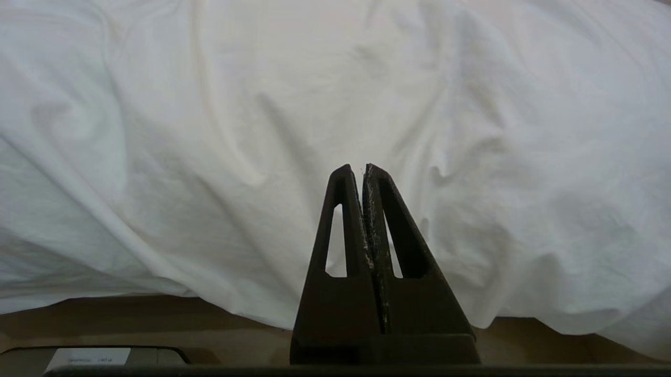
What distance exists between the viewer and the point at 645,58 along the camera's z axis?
27.3cm

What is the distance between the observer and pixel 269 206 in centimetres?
27.0

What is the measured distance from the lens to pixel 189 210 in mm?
278

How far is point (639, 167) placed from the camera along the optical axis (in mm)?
252

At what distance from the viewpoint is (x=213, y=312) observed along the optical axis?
0.727 metres

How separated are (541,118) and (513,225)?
3.22 inches

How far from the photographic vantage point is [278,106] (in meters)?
0.269

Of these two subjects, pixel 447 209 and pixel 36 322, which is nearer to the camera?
pixel 447 209

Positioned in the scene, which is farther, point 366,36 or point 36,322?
point 36,322

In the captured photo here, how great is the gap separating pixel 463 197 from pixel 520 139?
6.0 cm

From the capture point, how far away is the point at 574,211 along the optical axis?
0.250m

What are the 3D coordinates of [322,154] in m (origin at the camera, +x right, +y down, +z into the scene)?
(-0.012, -0.028, 0.270)

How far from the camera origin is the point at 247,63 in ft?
0.917

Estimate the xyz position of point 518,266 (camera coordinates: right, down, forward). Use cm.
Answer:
(14.3, 6.0, 26.3)

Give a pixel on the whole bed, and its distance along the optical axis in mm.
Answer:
(164, 237), 292 mm

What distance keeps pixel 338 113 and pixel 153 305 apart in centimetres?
64.5

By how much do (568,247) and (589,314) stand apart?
0.306 ft
